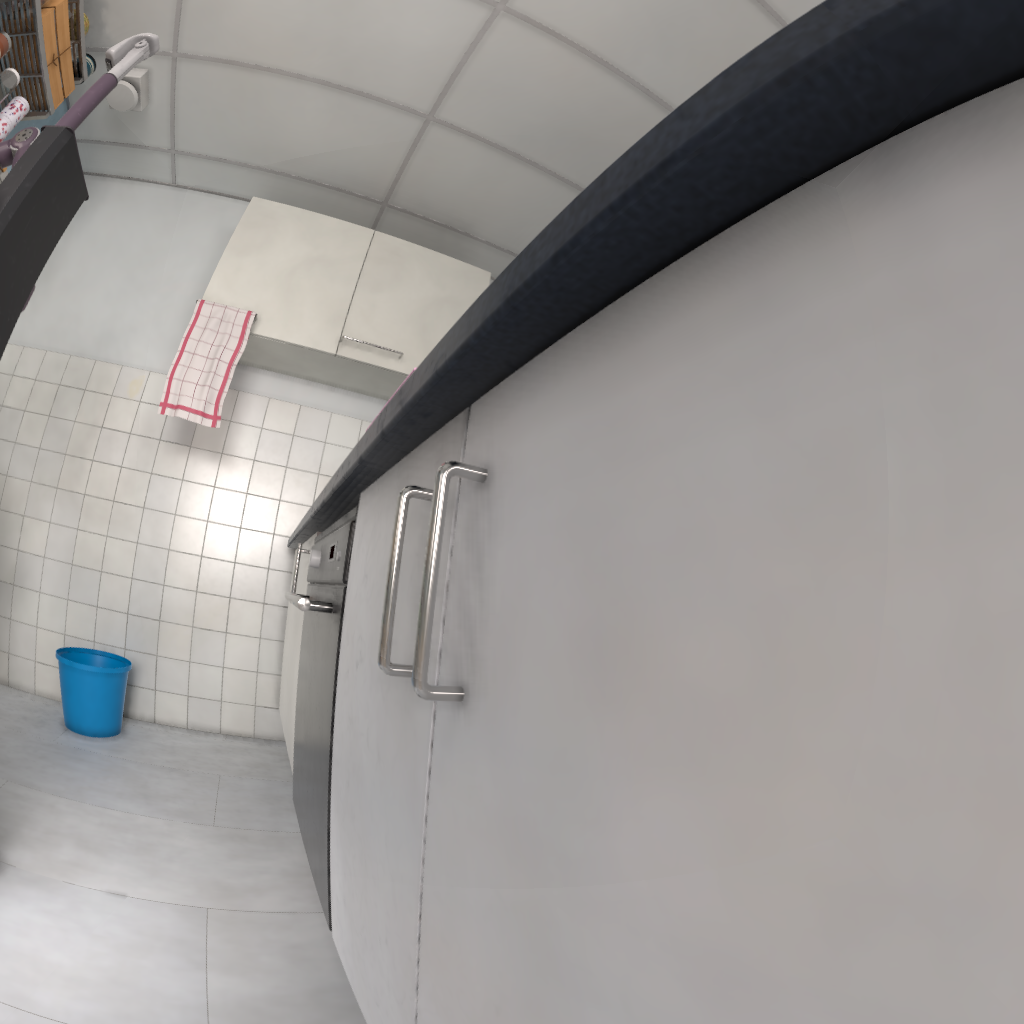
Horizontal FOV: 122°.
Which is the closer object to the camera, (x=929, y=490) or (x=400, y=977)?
(x=929, y=490)

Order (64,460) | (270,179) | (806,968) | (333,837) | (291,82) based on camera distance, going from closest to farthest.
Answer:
1. (806,968)
2. (333,837)
3. (291,82)
4. (64,460)
5. (270,179)

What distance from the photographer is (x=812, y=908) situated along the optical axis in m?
0.08

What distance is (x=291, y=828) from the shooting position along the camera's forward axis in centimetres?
105.2

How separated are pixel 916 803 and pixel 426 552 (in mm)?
263

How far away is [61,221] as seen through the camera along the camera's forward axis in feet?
1.65

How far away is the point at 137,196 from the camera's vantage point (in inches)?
64.26

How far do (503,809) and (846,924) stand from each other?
17.9 centimetres

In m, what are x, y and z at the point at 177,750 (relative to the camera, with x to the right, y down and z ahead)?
(-1.254, 0.894, 1.336)

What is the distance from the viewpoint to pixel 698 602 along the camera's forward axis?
14.6 centimetres

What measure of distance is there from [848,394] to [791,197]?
0.275 feet

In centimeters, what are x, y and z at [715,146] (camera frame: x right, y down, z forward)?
(7.2, -12.9, 12.4)

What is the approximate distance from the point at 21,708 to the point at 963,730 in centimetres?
235.2

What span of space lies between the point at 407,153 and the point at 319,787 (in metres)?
2.39

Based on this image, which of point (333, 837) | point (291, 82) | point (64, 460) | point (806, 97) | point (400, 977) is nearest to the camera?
point (806, 97)

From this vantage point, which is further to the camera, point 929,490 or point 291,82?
point 291,82

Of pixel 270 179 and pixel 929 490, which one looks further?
pixel 270 179

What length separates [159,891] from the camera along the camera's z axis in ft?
1.88

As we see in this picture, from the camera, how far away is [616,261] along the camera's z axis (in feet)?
0.65

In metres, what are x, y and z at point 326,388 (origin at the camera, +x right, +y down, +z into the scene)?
(-0.885, -0.589, 2.122)

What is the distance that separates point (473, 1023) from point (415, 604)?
330mm

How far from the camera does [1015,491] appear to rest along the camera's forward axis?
0.211ft

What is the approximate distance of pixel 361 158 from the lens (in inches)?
69.70
